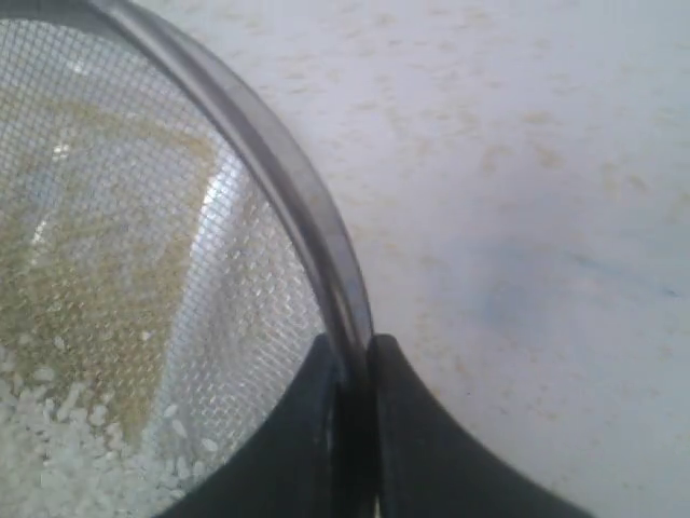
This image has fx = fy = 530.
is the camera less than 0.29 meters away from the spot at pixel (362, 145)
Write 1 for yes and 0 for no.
1

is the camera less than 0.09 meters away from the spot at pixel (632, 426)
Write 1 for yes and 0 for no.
0

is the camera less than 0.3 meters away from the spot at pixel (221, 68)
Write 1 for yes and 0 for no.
1

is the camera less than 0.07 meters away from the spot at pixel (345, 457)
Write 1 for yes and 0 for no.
0

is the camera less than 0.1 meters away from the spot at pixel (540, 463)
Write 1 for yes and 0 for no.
0

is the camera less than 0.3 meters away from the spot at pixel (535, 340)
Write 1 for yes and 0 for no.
1

